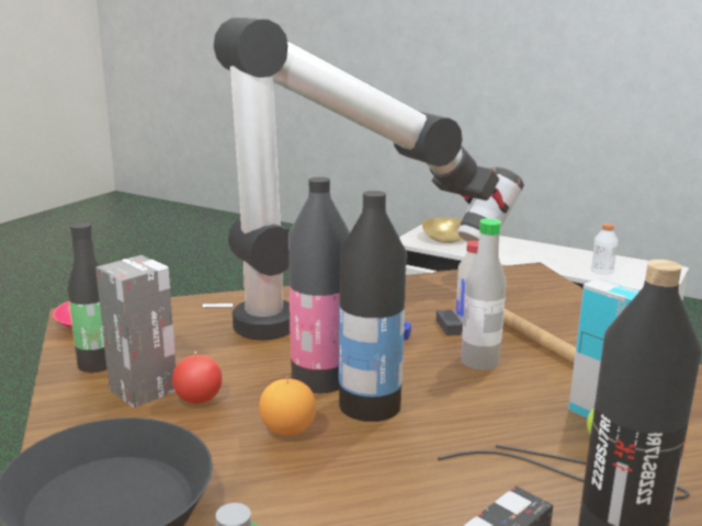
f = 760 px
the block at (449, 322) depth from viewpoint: 1.303 m
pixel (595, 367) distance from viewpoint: 1.030 m
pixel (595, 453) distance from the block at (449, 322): 0.528 m
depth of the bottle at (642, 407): 0.736 m
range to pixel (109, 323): 1.049 m
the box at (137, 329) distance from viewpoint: 1.028 m
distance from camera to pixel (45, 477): 0.887 m
